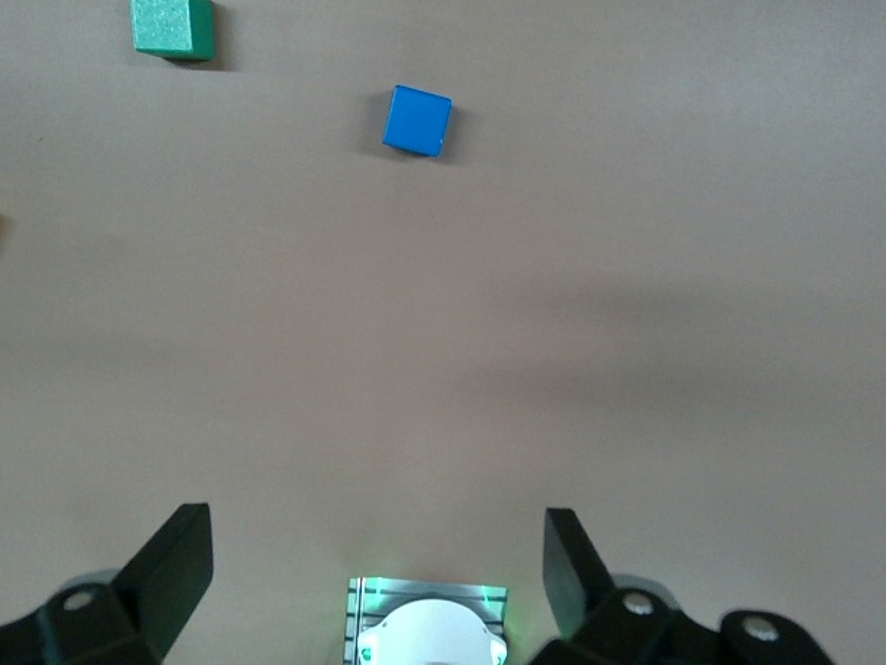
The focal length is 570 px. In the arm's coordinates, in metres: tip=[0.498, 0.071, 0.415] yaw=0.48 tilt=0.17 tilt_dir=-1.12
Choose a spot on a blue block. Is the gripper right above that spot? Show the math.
Blue block: pixel (419, 114)
Where the gripper would land: (408, 257)
Offset right in the image ≈ 0.012 m
Offset up in the image ≈ 0.134 m
Image right, in the arm's axes = (cos(yaw), sin(yaw)) = (cos(0.48), sin(0.48)) = (0.887, 0.462)
Image up, in the arm's axes = (-sin(yaw), cos(yaw)) = (-0.462, 0.887)
Move = offset right × image right + offset up × image up = 0.012 × (0.887, 0.462) + 0.134 × (-0.462, 0.887) = (-0.051, 0.124) m
Target = tip + move = (0.498, 0.071) + (-0.051, 0.124) = (0.447, 0.195) m
Length of the move = √((-0.051)² + 0.124²) = 0.134 m
Lined up (within 0.02 m)? 0.134 ≥ 0.02, so no
